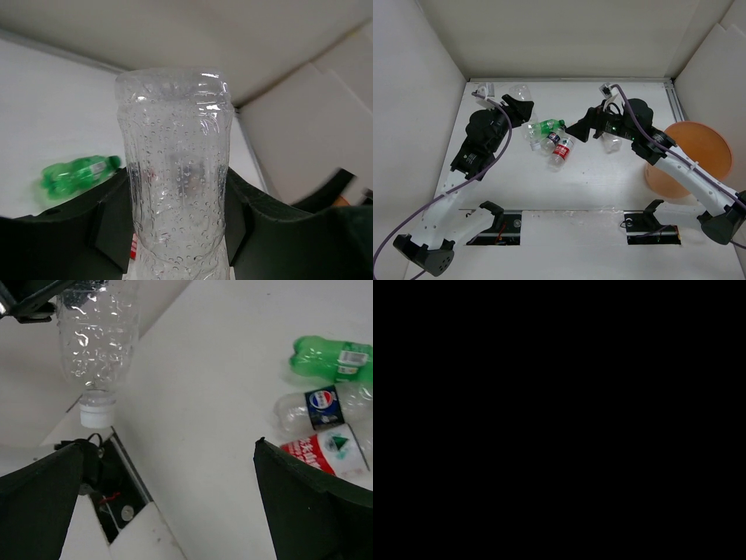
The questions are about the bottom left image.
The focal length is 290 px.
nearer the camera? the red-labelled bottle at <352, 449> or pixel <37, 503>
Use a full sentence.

Between the red-labelled bottle at <352, 449> and pixel <37, 503>, the lens is nearest to pixel <37, 503>.

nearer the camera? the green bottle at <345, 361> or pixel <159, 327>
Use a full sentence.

Between the green bottle at <345, 361> and pixel <159, 327>, the lens is nearest to the green bottle at <345, 361>.

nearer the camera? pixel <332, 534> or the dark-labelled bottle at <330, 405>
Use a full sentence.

Between pixel <332, 534> and the dark-labelled bottle at <330, 405>, the lens is nearest to pixel <332, 534>.

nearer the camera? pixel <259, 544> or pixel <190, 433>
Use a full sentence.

Between pixel <259, 544> and pixel <190, 433>, the lens is nearest to pixel <259, 544>.

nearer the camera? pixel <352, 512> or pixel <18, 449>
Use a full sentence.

Between pixel <352, 512> and pixel <18, 449>, the lens is nearest to pixel <352, 512>.

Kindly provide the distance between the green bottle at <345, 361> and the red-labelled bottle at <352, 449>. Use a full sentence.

Measured point to point, the green bottle at <345, 361> and the red-labelled bottle at <352, 449> are 122 mm apart.

